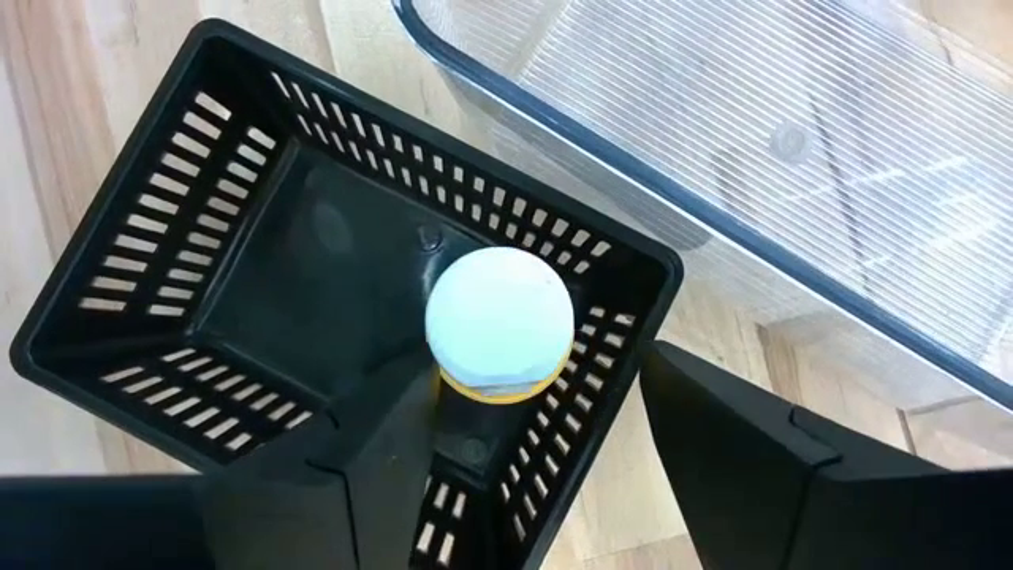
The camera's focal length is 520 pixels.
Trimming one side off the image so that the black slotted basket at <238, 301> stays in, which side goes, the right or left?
right
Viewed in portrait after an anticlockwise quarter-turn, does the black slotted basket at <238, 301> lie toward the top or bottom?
bottom
